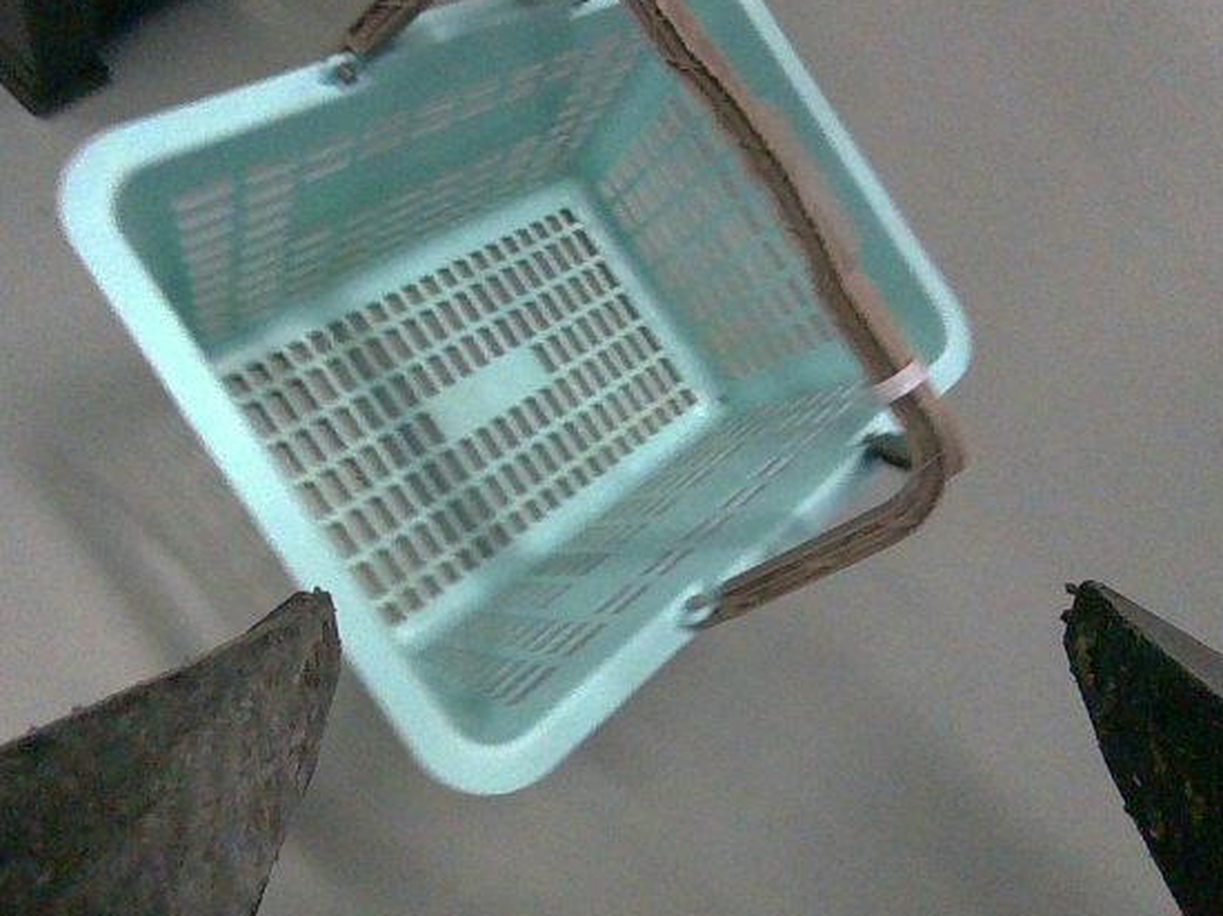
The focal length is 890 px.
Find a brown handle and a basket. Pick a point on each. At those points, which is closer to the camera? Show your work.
Brown handle: pixel (810, 214), depth ≈ 29.5 cm
Basket: pixel (483, 303), depth ≈ 58.1 cm
Depths: 29.5 < 58.1
Answer: brown handle
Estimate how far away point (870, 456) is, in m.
0.43
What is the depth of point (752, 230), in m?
0.54
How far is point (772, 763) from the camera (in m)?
0.57
